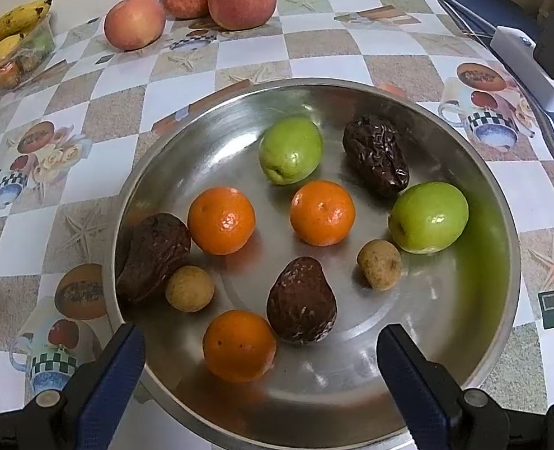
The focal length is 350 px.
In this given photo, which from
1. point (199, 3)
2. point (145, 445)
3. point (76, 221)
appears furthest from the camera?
point (199, 3)

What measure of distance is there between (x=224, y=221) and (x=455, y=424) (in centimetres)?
14.7

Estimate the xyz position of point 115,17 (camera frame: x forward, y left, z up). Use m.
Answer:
(0.304, 0.177, 0.236)

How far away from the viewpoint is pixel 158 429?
15.6cm

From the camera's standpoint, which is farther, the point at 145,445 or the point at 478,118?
the point at 478,118

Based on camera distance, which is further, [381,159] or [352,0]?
[352,0]

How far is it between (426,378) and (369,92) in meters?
0.197

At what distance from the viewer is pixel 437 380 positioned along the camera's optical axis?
0.256ft

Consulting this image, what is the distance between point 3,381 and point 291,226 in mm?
233

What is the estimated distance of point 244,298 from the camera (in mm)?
191

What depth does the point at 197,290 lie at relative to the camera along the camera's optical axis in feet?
0.580

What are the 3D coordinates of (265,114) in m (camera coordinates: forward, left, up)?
(0.238, 0.008, 0.079)

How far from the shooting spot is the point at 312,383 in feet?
0.541

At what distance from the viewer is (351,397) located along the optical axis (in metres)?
0.158

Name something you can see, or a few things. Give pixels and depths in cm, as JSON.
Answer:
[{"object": "steel bowl", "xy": [479, 334], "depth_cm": 14.8}]

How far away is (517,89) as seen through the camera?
251 millimetres

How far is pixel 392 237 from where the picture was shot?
0.203 m

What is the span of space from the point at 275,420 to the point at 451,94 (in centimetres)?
27.7
